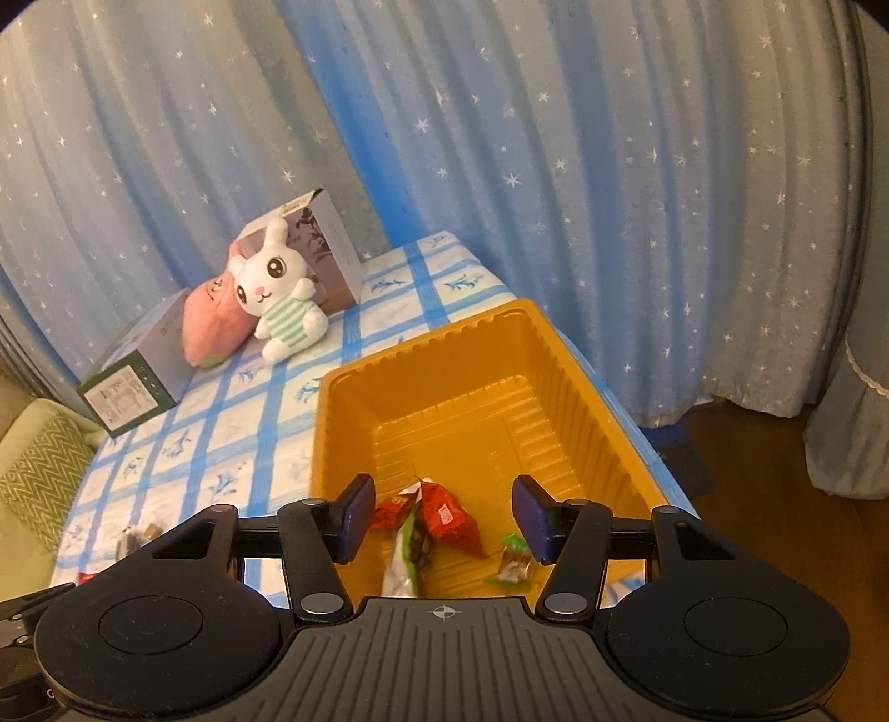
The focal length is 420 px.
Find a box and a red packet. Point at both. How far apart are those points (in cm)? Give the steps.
Box: at (319, 236), depth ≈ 57.5 cm
Red packet: at (449, 522), depth ≈ 26.8 cm
Difference across the image ≈ 36.5 cm
Depth difference = 57.5 − 26.8 = 30.7 cm
Total distance = √(difference across the image² + depth difference²) = √(36.5² + 30.7²) = 47.7 cm
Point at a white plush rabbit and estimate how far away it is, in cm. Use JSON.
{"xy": [276, 291], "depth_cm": 53.5}
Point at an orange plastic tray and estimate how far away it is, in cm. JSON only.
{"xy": [479, 402], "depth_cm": 39.6}
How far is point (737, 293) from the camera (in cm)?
87.2
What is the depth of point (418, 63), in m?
0.567
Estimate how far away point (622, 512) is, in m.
0.227
